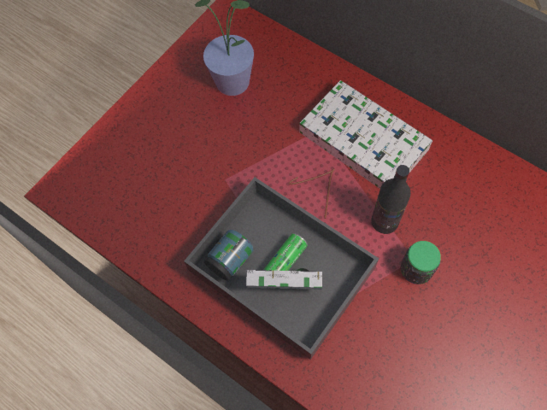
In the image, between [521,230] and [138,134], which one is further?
[138,134]

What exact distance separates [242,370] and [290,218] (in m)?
0.803

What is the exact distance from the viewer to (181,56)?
6.356 ft

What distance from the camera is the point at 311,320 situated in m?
1.572

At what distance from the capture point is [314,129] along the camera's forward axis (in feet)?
5.739

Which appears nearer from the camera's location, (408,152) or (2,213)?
(2,213)

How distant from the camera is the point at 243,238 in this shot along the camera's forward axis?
158.0 cm

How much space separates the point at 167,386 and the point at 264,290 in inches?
32.78

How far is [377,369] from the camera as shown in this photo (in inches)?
59.86

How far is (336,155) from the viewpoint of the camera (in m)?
1.758

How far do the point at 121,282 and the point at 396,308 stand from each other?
1.216m

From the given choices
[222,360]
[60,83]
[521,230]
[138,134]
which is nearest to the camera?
[521,230]

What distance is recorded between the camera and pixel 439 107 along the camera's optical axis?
1826 millimetres

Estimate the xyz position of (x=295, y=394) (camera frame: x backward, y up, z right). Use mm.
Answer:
(-1501, -465, 54)

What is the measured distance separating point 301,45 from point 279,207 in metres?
0.571

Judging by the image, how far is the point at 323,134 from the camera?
68.55 inches

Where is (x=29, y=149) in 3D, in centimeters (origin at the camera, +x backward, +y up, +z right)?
(-264.9, 23.9, -105.7)
